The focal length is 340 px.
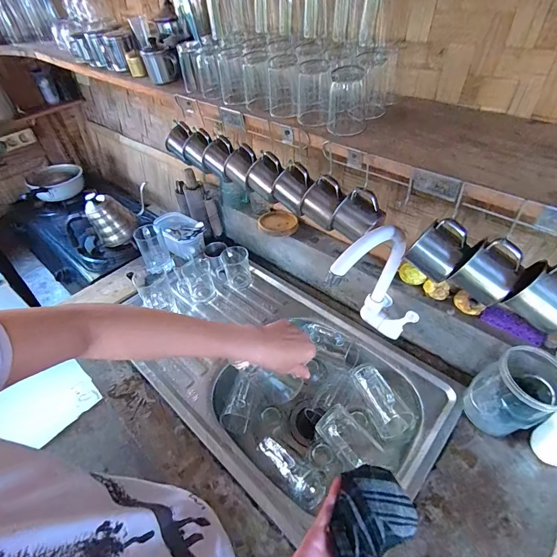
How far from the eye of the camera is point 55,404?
4.654 feet

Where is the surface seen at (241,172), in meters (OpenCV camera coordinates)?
(-0.074, -0.213, 0.670)

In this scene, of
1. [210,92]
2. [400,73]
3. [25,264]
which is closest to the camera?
[400,73]

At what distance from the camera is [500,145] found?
16.96 inches

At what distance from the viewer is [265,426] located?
69.0 cm

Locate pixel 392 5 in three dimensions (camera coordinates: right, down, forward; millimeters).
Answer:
(167, -400, 486)

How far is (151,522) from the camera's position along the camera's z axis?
1.024ft

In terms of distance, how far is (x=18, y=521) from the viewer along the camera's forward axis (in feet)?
0.688

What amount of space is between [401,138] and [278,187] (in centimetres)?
20.7

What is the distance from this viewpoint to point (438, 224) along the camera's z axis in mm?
429

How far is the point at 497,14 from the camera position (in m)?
0.428

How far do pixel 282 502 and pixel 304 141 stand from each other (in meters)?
0.575

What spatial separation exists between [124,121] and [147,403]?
105.0 cm

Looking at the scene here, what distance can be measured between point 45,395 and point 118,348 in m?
1.277

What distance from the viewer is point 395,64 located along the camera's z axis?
522 millimetres

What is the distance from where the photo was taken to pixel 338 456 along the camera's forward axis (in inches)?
23.71

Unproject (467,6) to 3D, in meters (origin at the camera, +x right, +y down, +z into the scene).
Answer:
(0.253, -0.364, 0.444)

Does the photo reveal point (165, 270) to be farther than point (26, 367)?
Yes

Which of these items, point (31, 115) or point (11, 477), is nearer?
point (11, 477)

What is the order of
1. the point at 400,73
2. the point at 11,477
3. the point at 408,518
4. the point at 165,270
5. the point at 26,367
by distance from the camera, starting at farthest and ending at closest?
the point at 165,270
the point at 400,73
the point at 408,518
the point at 26,367
the point at 11,477

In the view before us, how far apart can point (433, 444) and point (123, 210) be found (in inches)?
38.91

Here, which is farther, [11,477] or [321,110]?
[321,110]

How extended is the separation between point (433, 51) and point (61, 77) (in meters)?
1.299
